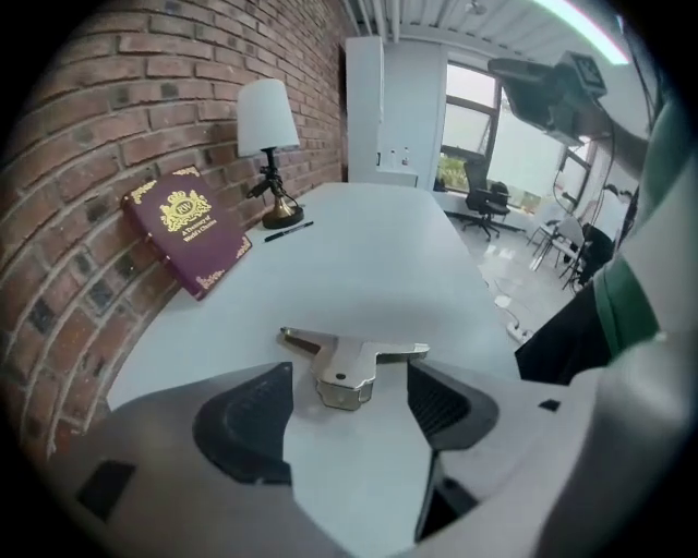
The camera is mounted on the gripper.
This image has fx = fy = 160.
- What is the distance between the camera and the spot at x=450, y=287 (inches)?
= 9.7
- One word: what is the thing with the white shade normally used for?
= Lighting
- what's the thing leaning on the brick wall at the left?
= It's a maroon book with gold decoration on the cover.
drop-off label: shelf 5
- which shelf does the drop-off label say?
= The label says shelf 5.
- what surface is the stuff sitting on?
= A white tabletop
